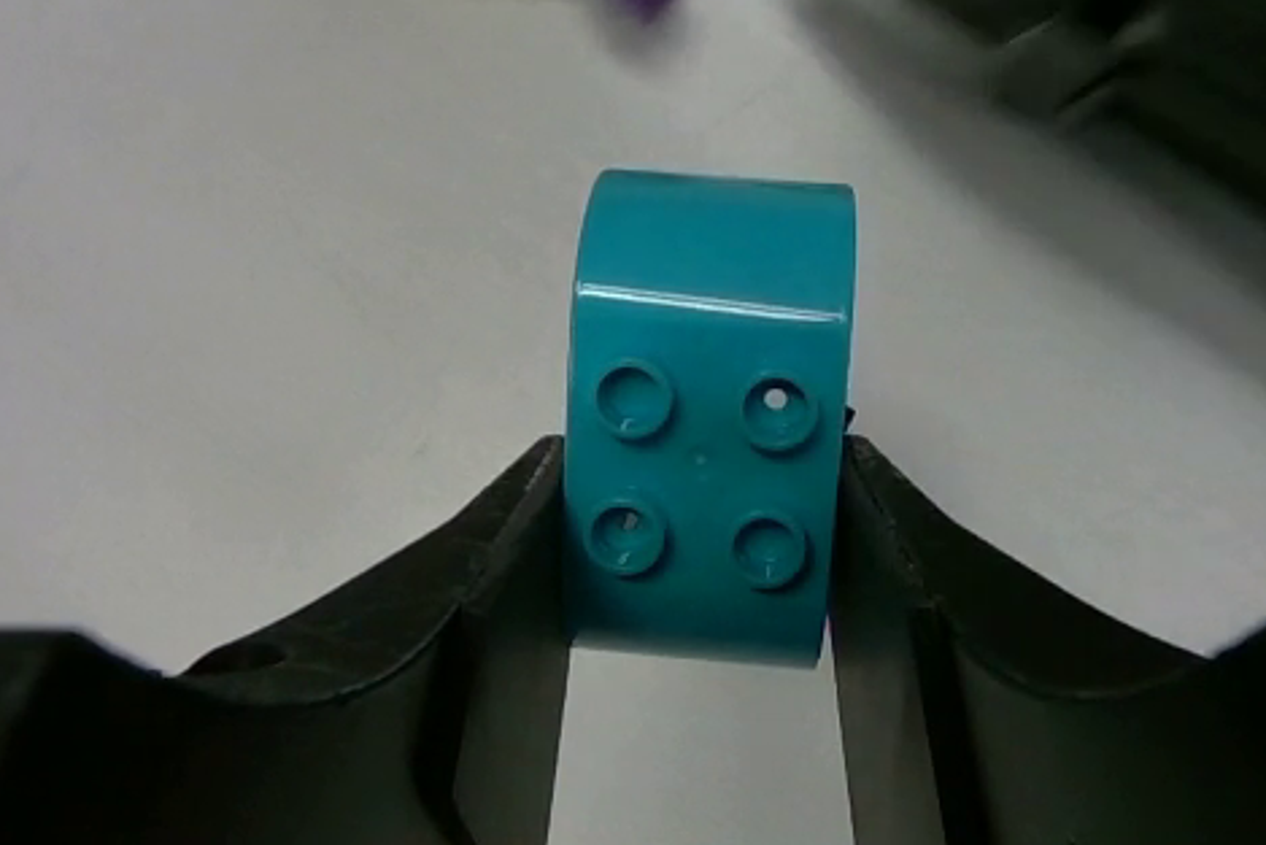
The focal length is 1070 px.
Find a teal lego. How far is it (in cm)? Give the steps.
Position in the image: (716, 284)
Opposite edges: (688, 653), (722, 179)
Size in the image = sqrt((722 - 688)**2 + (653 - 179)**2) = 475 px
Real size ~ 5.5 cm
Depth = focal length * real size / size in the image = 1070 * 5.5 / 475 = 12.4 cm
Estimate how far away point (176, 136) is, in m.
0.235
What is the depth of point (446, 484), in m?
0.230
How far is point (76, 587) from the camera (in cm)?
24.2
